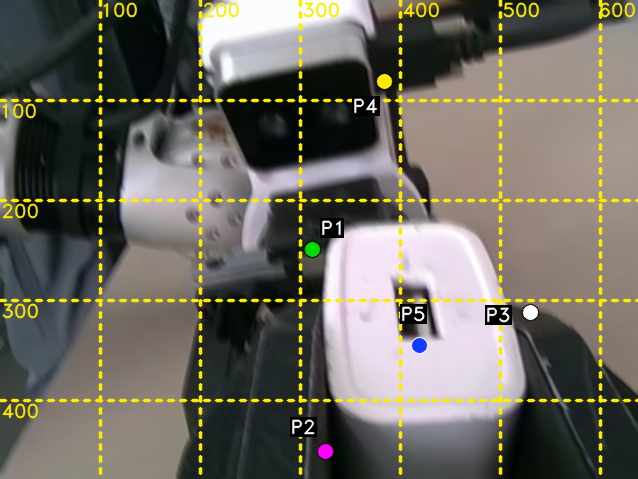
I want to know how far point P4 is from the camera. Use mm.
187

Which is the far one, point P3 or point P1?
point P1

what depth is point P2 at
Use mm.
61

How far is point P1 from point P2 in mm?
117

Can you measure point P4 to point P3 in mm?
117

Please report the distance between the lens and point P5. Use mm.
74

